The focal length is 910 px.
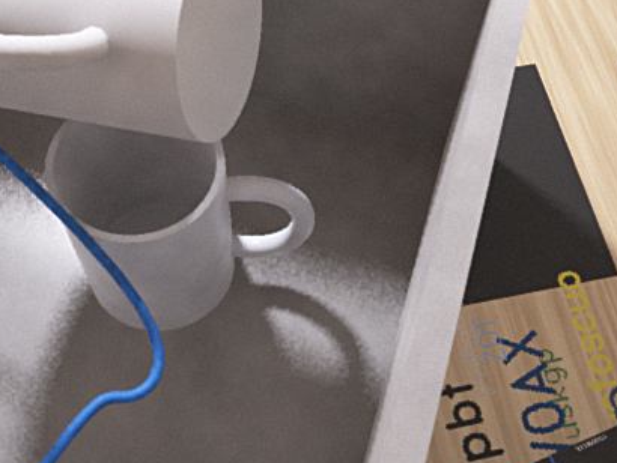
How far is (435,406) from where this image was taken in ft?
0.776

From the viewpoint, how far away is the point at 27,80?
30.2cm

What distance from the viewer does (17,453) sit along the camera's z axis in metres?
0.393

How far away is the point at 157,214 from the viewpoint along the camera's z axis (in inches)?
17.48

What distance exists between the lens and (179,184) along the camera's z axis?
429 mm

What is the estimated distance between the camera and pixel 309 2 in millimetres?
407

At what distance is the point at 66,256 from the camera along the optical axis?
43.7 centimetres
